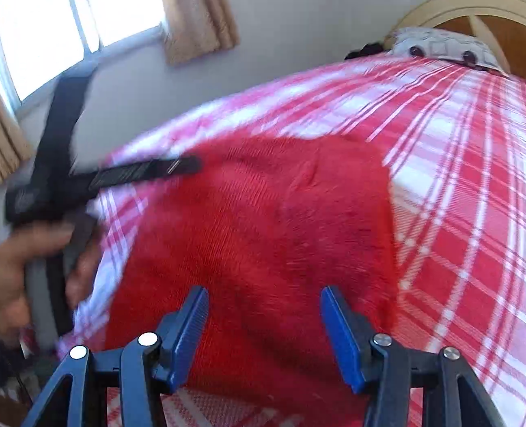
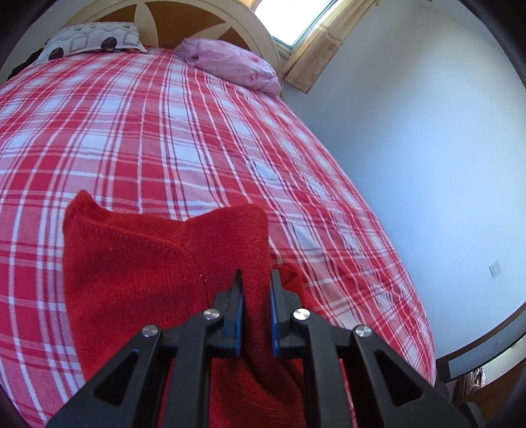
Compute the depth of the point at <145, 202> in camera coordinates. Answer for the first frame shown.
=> 29.1 centimeters.
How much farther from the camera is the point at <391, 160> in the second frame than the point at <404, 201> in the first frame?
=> 104.0 centimeters.
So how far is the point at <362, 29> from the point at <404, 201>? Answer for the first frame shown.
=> 187.6 centimeters.
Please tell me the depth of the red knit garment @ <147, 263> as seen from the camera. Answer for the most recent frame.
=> 12.9 centimeters.
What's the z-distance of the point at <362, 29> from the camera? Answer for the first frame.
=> 135.5 centimeters.
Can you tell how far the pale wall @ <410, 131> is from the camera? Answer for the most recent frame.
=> 107.3 centimeters.
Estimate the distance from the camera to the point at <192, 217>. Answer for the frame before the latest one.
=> 16.4 centimeters.
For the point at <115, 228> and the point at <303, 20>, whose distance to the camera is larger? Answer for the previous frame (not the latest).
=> The point at <303, 20>.
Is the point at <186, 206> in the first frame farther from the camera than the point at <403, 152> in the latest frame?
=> No.
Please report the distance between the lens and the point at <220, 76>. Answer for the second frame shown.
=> 73.0 centimeters.
